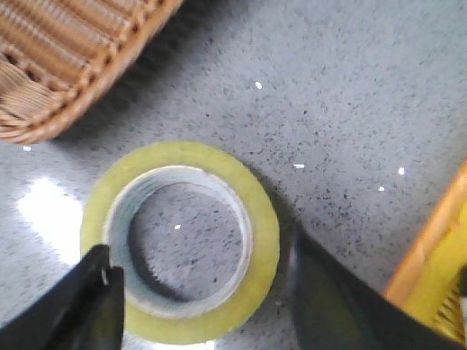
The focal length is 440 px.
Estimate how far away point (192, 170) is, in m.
0.250
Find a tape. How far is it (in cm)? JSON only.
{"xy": [162, 319], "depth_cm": 23.3}
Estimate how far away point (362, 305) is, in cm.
8.0
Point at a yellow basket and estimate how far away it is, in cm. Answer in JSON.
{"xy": [424, 284], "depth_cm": 22.5}
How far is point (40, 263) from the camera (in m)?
0.290
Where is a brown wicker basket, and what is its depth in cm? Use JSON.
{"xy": [26, 32], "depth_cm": 30.7}
